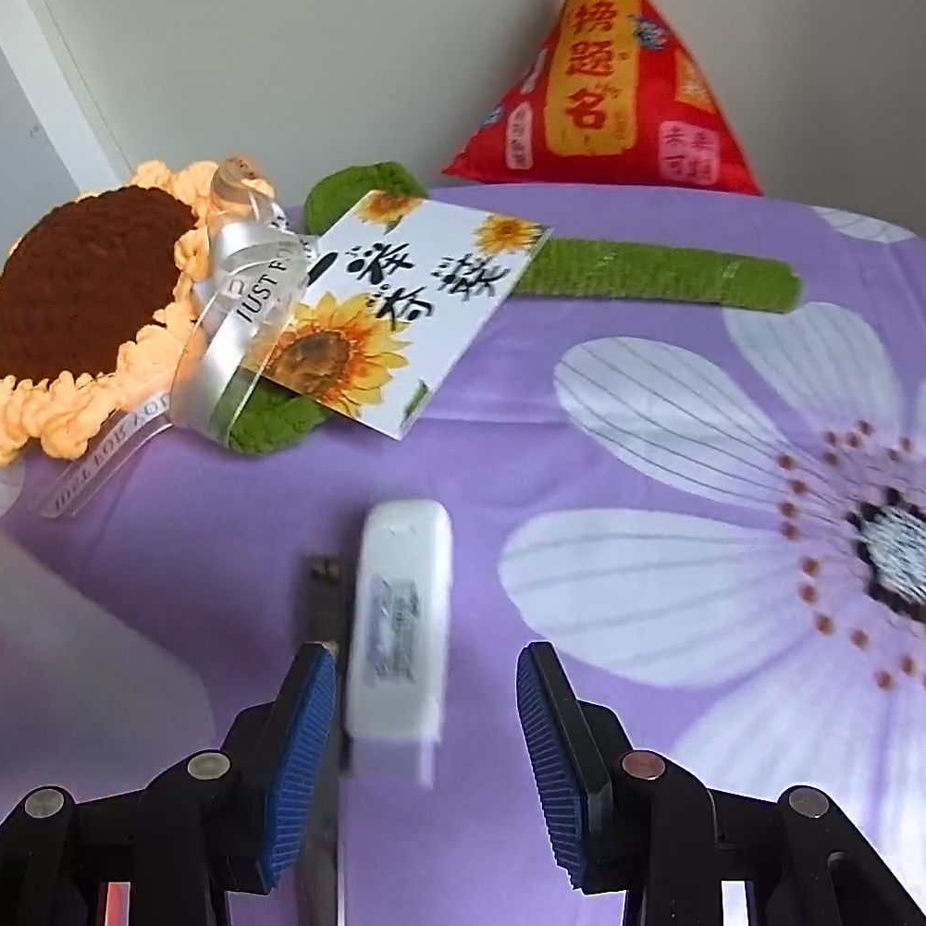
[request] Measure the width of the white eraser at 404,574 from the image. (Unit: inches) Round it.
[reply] About 1 in, judging by the image.
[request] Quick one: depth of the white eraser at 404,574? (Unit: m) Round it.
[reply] 0.15 m, roughly.
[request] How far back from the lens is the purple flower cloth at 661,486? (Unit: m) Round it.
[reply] 0.17 m or so.
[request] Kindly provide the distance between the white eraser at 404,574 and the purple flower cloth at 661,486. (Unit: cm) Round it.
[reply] It comes to 8 cm.
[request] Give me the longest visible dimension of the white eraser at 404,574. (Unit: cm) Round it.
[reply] Best guess, 7 cm.
